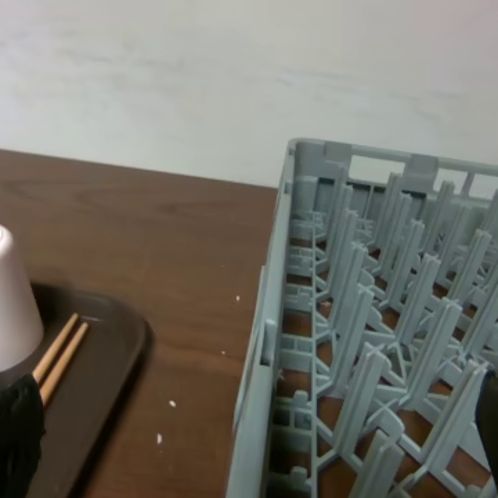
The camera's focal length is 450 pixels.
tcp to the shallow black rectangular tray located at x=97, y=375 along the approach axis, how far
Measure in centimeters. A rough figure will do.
About 17 cm along the axis.
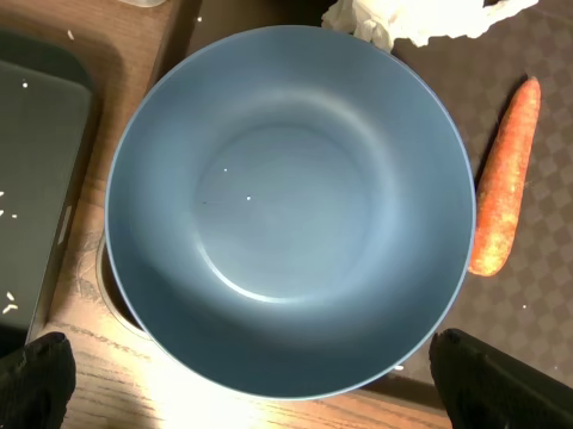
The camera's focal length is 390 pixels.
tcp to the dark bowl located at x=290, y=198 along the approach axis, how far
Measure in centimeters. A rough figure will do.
About 16 cm along the axis.
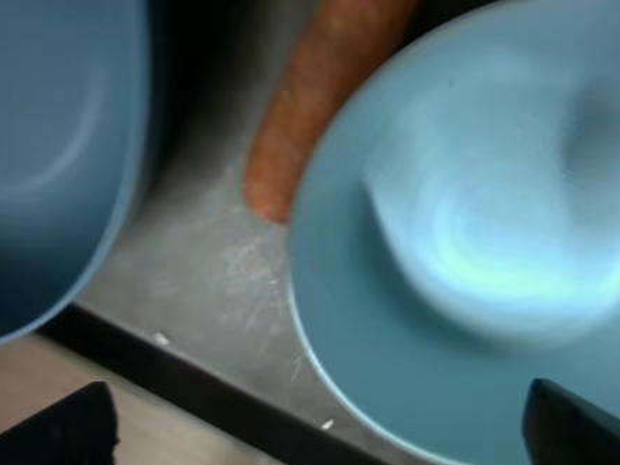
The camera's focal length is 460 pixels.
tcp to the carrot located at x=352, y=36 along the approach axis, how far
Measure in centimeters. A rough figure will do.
About 6 cm along the axis.
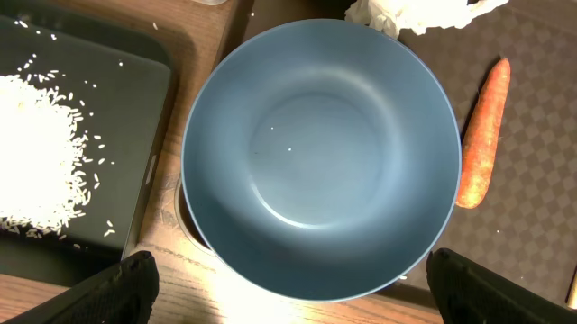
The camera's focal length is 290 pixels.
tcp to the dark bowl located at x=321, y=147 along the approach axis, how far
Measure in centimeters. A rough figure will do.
About 16 cm along the axis.
